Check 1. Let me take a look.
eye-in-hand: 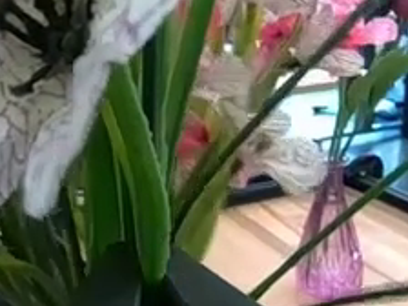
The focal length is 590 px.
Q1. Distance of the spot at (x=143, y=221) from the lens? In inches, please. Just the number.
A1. 3.8

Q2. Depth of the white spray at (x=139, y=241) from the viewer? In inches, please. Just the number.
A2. 3.9

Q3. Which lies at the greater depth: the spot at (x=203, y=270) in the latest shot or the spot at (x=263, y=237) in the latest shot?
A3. spot at (x=263, y=237) in the latest shot

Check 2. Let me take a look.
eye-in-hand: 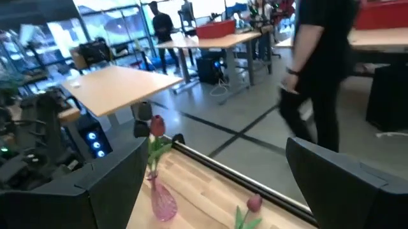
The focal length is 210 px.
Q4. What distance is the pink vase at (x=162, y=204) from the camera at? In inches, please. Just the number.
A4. 22.3

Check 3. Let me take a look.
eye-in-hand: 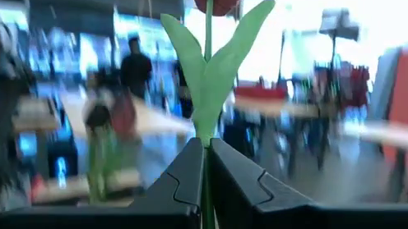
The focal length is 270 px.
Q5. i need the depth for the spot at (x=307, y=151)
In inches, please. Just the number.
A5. 143.5

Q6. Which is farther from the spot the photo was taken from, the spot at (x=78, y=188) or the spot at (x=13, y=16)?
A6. spot at (x=13, y=16)

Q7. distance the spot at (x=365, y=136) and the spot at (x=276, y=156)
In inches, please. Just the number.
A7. 58.4

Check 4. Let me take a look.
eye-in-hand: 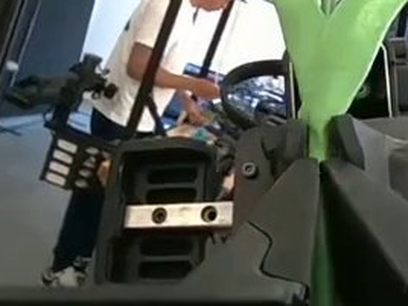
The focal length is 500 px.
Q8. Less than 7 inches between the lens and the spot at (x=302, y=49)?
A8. yes

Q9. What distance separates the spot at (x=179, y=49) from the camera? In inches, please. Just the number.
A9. 76.8

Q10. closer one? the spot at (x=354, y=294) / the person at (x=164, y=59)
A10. spot at (x=354, y=294)

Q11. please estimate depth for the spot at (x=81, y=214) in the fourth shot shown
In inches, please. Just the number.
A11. 82.1

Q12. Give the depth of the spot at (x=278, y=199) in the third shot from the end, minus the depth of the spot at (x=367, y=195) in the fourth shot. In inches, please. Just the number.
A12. 18.5

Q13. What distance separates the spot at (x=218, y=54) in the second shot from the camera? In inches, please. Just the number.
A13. 143.7

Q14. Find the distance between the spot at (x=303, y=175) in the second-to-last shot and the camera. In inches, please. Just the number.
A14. 131.9

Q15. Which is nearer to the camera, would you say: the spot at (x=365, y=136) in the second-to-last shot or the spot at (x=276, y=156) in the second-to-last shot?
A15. spot at (x=365, y=136) in the second-to-last shot

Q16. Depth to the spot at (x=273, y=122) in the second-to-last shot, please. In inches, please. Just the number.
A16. 118.8

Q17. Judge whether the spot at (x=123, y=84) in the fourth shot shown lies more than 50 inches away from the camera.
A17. yes

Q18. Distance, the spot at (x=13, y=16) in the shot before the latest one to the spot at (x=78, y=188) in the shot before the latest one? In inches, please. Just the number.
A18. 177.4

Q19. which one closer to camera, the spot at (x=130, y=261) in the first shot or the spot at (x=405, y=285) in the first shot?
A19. spot at (x=130, y=261) in the first shot

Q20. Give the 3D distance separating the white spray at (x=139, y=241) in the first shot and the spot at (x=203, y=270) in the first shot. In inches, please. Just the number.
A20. 0.5

